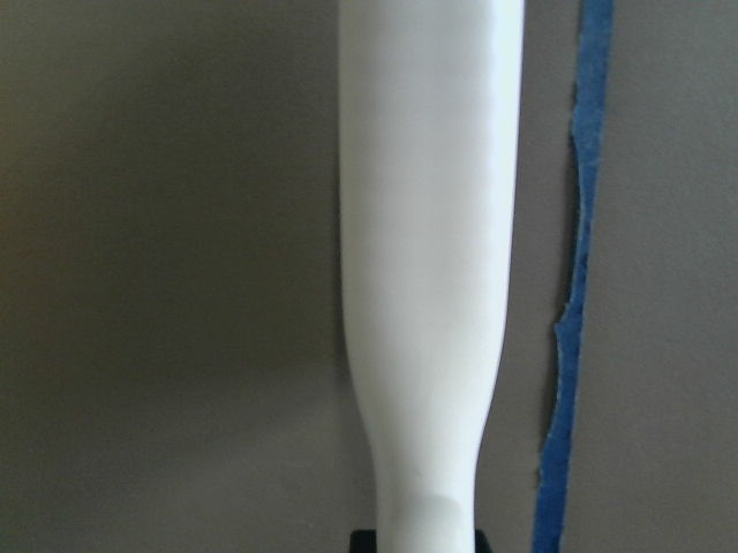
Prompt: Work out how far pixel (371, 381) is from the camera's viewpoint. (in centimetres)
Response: Looks like 11.1 cm.

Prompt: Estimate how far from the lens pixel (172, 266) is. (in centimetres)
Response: Its depth is about 20.5 cm.

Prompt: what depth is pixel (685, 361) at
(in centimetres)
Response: Roughly 18.0 cm from the viewpoint.

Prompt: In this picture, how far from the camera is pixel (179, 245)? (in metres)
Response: Looks like 0.204 m.

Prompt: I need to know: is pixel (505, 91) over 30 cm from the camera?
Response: no

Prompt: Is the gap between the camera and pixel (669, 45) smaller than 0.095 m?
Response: no

